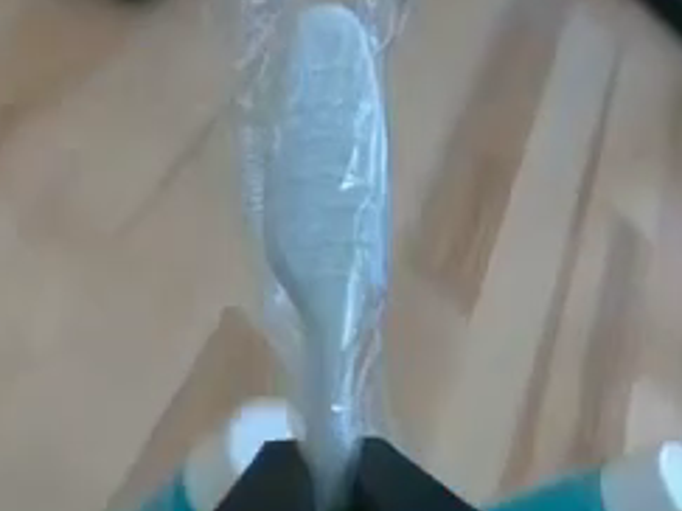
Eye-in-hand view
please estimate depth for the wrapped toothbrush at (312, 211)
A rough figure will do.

11 cm

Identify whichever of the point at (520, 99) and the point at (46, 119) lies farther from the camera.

The point at (520, 99)

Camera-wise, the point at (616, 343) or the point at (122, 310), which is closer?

The point at (122, 310)

